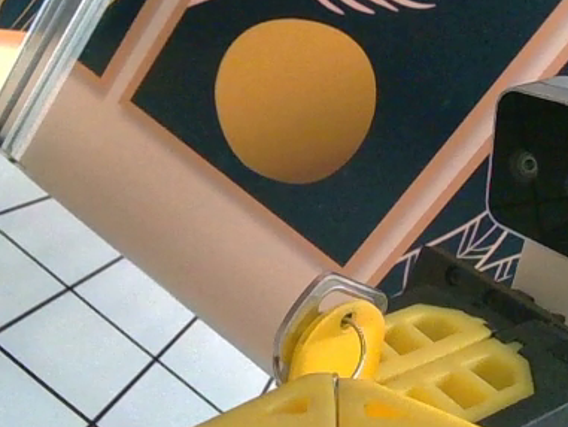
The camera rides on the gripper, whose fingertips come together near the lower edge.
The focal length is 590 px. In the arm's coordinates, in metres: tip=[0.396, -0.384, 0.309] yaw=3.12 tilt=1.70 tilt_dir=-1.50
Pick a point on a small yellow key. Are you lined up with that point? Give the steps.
Small yellow key: pixel (330, 347)
Spot straight below the gripper: below the image
Gap right in the image ≈ 0.000 m
Gap up in the image ≈ 0.020 m
Image right, in the arm's axes = (cos(yaw), sin(yaw)) = (cos(3.12), sin(3.12)) = (-1.000, 0.022)
Image up, in the arm's axes = (-sin(yaw), cos(yaw)) = (-0.022, -1.000)
Move = gap right × image right + gap up × image up = 0.000 × (-1.000, 0.022) + 0.020 × (-0.022, -1.000) = (0.000, -0.020) m
New position = tip + move = (0.396, -0.384) + (0.000, -0.020) = (0.396, -0.404) m
Distance to move = √(0.000² + (-0.020)²) = 0.02000 m
Lined up (within 0.02 m)? 0.02000 ≥ 0.02, so no
